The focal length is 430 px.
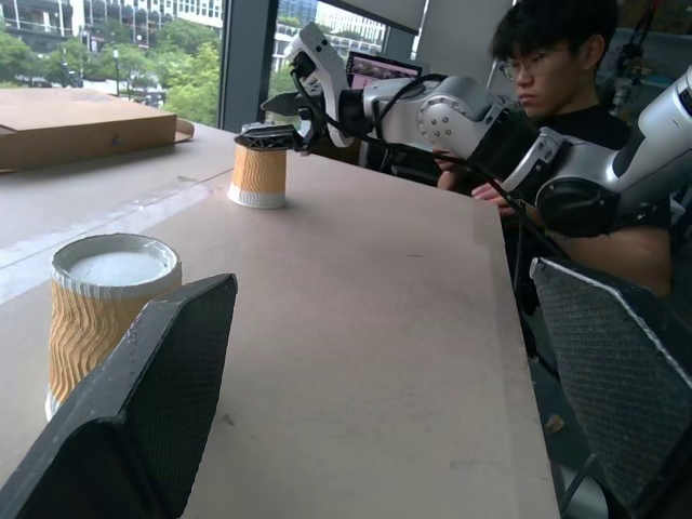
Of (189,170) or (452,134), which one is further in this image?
(189,170)

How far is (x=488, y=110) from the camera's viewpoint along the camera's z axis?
1.195 feet

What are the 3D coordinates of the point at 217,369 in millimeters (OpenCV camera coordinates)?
(-27, 22, 88)

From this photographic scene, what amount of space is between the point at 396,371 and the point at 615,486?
0.722 feet

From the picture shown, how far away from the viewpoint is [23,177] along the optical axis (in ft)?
1.433

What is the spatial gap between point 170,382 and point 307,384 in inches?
7.92

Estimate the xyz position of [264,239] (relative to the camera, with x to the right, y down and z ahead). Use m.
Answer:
(-0.081, -0.022, 0.422)

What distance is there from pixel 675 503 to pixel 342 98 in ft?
1.304

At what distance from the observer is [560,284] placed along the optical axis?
89 mm

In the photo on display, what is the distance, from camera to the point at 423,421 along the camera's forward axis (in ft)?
0.830

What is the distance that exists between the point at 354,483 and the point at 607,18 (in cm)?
87.8

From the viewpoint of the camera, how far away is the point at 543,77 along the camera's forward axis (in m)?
0.799

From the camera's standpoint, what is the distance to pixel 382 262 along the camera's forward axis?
42.7cm

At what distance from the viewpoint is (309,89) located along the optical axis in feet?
1.340

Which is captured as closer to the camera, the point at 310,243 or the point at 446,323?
the point at 446,323

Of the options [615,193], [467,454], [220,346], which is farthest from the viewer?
[615,193]

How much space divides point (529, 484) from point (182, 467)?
21.9 centimetres

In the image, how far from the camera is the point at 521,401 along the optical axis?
0.286 metres

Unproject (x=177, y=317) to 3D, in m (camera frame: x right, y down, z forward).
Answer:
(-0.028, 0.009, 0.071)

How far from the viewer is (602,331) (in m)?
0.073

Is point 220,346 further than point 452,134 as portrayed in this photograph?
No

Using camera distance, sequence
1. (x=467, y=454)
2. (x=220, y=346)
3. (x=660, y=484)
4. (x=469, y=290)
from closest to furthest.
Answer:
(x=660, y=484) → (x=220, y=346) → (x=467, y=454) → (x=469, y=290)

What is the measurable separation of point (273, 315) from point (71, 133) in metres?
0.363
